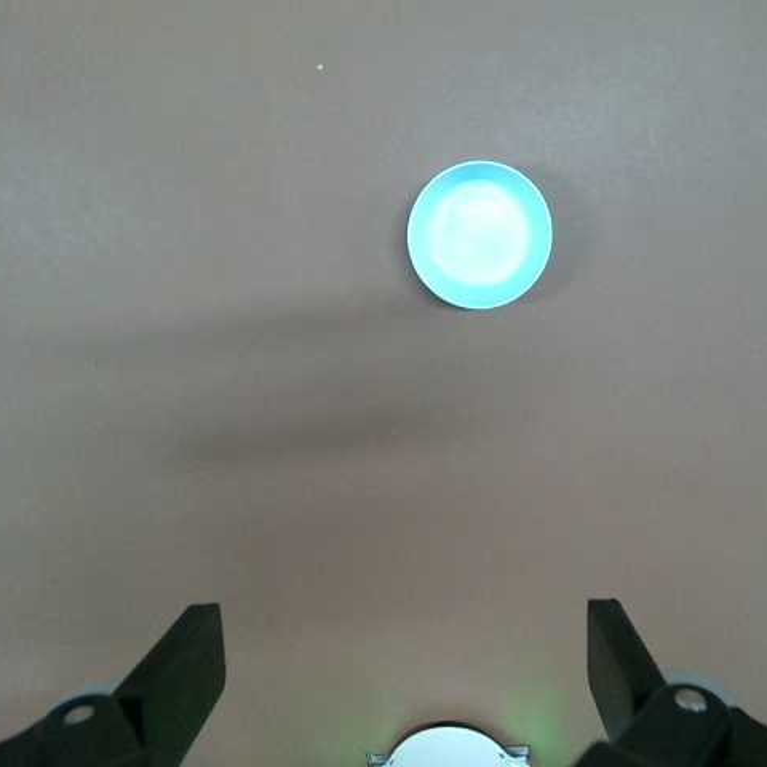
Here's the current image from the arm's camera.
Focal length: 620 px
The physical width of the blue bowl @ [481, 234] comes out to 5.0 inches.
